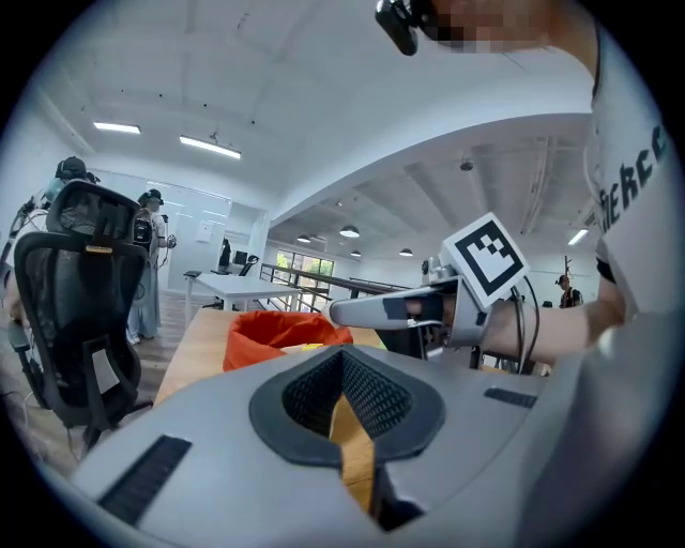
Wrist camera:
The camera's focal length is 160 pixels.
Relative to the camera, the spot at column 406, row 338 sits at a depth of 7.1 in.
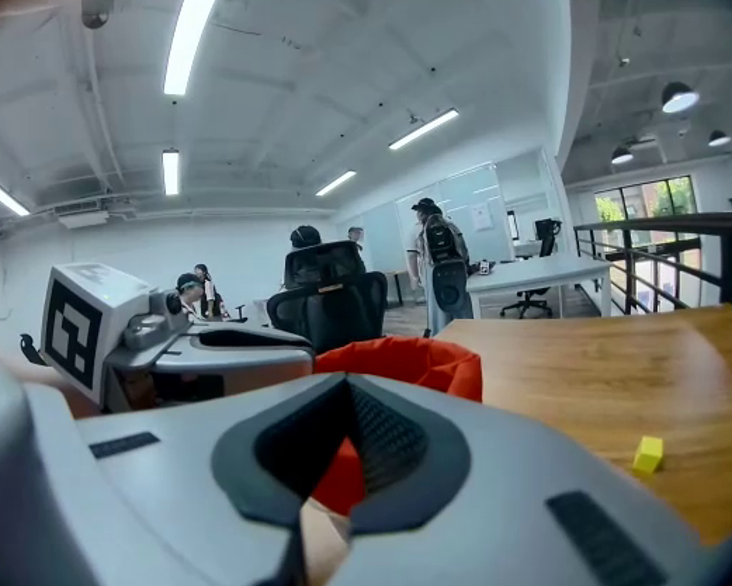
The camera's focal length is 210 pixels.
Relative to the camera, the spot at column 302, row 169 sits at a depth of 173.3 in.
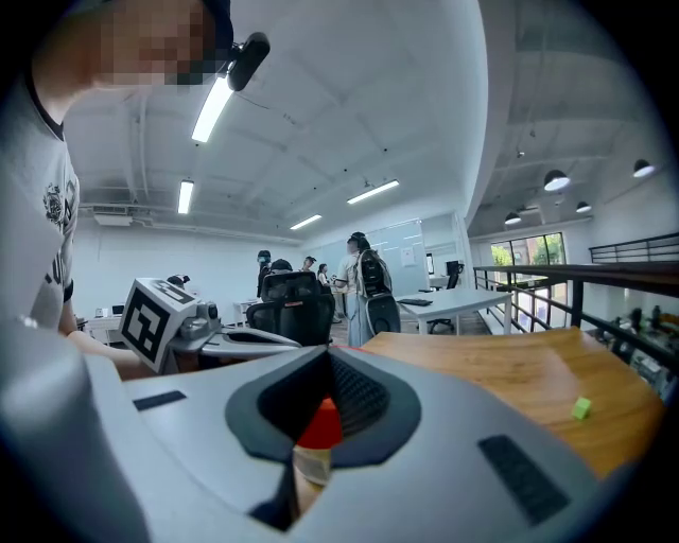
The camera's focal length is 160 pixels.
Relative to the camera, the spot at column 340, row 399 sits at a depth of 3.4 in.
